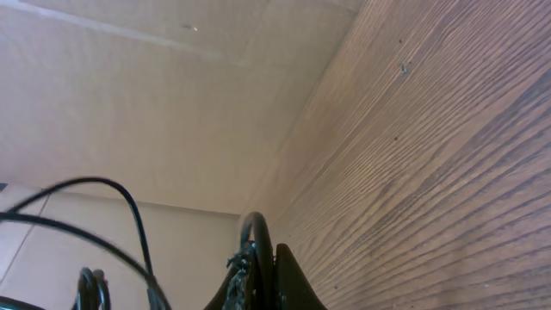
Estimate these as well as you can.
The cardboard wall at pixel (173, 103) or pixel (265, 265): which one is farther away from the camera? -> The cardboard wall at pixel (173, 103)
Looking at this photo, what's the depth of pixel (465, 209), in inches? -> About 7.8 inches
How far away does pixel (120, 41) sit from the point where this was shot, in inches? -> About 17.2 inches
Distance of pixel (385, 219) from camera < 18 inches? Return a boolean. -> True
